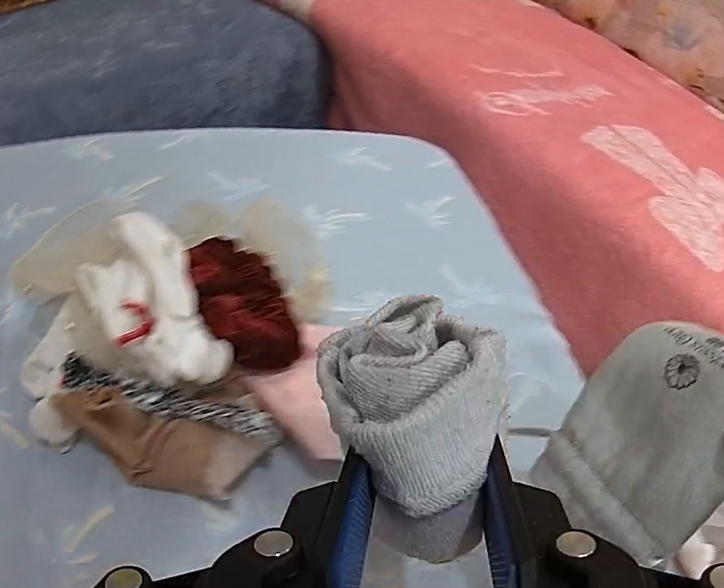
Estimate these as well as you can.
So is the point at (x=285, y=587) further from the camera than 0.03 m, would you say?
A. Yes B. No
A
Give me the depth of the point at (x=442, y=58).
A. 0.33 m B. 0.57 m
B
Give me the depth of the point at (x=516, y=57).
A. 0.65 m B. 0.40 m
A
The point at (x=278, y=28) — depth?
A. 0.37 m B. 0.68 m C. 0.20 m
B
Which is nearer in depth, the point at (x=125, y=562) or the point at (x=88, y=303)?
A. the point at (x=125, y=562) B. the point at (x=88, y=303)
A
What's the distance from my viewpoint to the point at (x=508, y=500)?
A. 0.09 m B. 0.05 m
A
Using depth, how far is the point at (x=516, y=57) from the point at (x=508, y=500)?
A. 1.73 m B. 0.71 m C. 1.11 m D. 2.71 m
B
